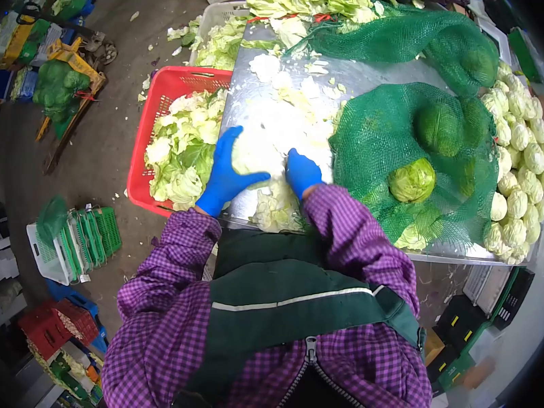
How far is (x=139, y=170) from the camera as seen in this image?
748 millimetres

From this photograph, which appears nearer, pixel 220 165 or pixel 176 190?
pixel 220 165

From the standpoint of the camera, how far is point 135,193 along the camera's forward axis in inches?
29.80

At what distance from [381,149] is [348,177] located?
0.332ft

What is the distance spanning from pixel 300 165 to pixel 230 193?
0.156 meters

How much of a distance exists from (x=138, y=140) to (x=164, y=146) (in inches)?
4.78

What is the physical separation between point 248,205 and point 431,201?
0.538 m

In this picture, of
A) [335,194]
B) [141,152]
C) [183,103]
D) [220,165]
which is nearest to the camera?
[335,194]

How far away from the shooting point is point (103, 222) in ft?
3.948

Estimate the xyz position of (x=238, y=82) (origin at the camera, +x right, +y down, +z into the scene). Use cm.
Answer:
(-8.6, -32.4, 48.2)

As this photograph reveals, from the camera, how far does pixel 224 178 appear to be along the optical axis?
38.7cm

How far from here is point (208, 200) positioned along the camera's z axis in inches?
14.98

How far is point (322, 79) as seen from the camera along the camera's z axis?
473mm

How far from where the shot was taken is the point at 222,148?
39.6 cm

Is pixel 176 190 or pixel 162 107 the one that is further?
pixel 162 107

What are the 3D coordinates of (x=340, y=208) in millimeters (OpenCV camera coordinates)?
(121, 8, 352)

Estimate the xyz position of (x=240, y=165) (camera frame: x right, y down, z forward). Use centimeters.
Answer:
(-6.1, -7.5, 40.1)

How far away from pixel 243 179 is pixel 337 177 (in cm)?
23.3

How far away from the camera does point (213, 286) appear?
0.732ft

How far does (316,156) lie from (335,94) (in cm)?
18.0

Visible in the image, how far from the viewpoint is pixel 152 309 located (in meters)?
0.250

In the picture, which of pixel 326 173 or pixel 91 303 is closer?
pixel 326 173

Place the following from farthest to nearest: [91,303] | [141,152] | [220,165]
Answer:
[91,303] → [141,152] → [220,165]
